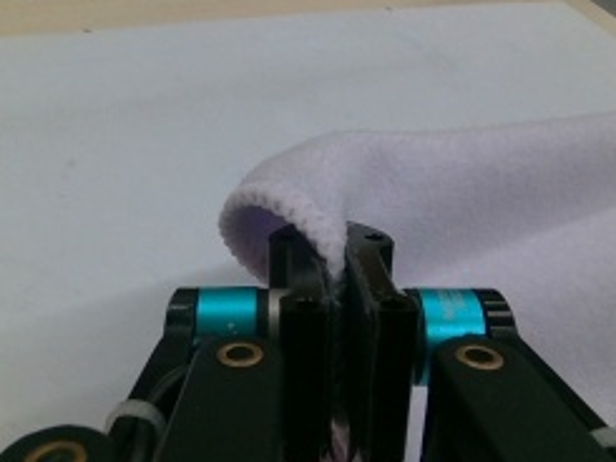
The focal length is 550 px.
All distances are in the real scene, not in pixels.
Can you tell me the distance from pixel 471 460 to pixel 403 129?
23.4cm

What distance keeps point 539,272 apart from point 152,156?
15.3cm

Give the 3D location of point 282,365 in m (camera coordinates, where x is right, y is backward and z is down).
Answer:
(-0.003, -0.069, 0.017)

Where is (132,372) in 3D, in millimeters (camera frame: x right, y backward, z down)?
(-53, -159, 43)

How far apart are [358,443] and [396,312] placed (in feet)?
0.071

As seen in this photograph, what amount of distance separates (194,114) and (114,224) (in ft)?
0.249

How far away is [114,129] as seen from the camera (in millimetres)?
225

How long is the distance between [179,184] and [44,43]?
109 millimetres

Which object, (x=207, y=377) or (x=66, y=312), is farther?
(x=66, y=312)

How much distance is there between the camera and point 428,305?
3.34 inches

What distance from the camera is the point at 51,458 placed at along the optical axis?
52mm

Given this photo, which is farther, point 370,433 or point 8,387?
point 8,387

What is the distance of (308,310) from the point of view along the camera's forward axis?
8.0 centimetres

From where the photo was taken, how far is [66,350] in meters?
0.158

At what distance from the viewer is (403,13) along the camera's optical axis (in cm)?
37.3

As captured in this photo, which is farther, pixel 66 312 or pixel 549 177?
pixel 549 177

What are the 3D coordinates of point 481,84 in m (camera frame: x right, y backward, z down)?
(0.103, -0.337, -0.088)

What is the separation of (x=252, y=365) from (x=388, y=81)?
0.873 feet

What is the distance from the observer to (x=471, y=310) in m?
0.084

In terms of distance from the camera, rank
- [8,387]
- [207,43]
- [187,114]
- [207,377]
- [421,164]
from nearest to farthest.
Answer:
1. [207,377]
2. [8,387]
3. [421,164]
4. [187,114]
5. [207,43]

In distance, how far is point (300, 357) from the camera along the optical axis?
8.0 centimetres

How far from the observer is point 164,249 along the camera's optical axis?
0.630 feet

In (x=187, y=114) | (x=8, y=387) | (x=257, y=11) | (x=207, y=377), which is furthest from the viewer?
(x=257, y=11)
